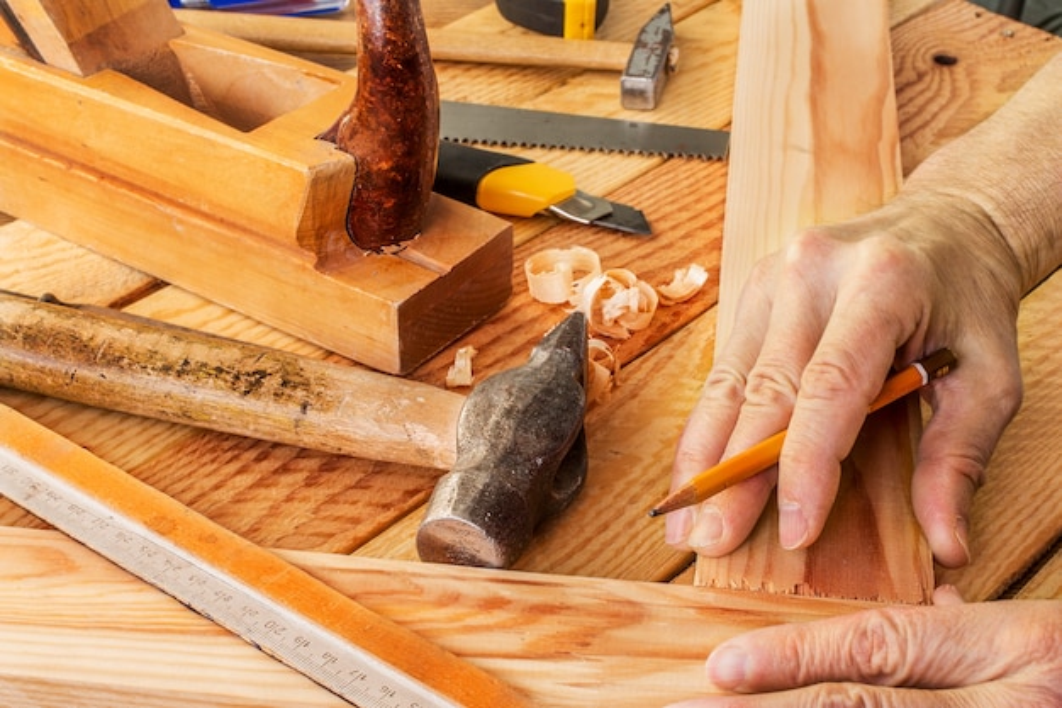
Would you mind estimating how wide the wood shaving at [618, 303] is? Tell me briefly.
Answer:
3.4 centimeters or so.
How far would I have to move to get from the wood shaving at [618, 303] to the utility knife at [526, 189] in a straight line? Tell me briefly.
Answer:
Best guess: 10.3 centimeters.
From where the camera stands, is the pencil at [776, 442] or the utility knife closer? Tell me briefly.
Answer:
The pencil, by the look of it.
Let's figure out how wide the utility knife is. Tell me briefly.
Answer:
Roughly 2.9 centimeters.
